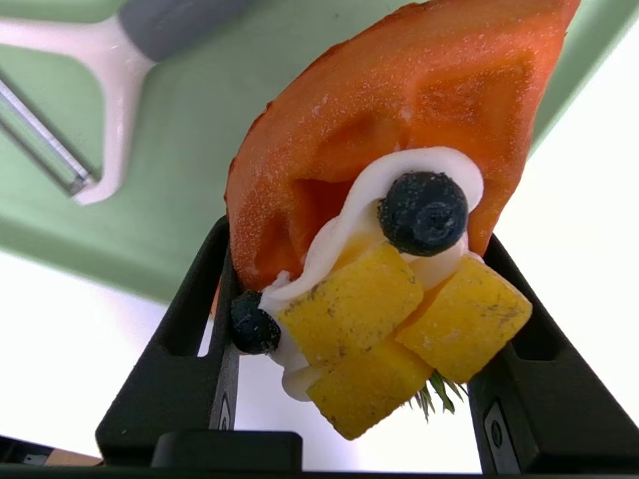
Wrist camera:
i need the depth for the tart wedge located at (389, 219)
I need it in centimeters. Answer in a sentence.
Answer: The tart wedge located at (389, 219) appears at a camera distance of 7.3 centimeters.
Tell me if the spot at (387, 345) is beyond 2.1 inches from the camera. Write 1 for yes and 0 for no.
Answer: 1
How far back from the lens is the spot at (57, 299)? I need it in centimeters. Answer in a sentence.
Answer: The spot at (57, 299) is at a depth of 18.8 centimeters.
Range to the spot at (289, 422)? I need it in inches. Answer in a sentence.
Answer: The estimated depth of the spot at (289, 422) from the camera is 9.4 inches.
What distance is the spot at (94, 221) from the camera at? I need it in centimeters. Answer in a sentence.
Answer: The spot at (94, 221) appears at a camera distance of 16.8 centimeters.
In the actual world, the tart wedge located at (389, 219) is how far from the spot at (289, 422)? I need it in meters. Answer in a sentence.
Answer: Between the tart wedge located at (389, 219) and the spot at (289, 422), the distance is 0.199 meters.
